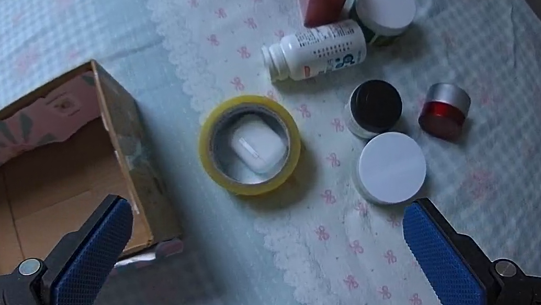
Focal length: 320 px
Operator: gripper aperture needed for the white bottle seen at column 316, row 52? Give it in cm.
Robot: 4.8 cm wide.
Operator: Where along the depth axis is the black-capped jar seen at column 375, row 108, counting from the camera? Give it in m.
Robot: That's 0.311 m.
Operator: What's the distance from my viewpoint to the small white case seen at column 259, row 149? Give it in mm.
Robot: 323 mm.
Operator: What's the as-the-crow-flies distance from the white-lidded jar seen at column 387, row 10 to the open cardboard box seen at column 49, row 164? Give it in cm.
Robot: Close to 43.6 cm.
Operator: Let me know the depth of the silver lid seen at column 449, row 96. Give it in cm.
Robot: Estimated at 30.7 cm.
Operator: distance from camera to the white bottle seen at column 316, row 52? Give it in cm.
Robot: It's 32.4 cm away.
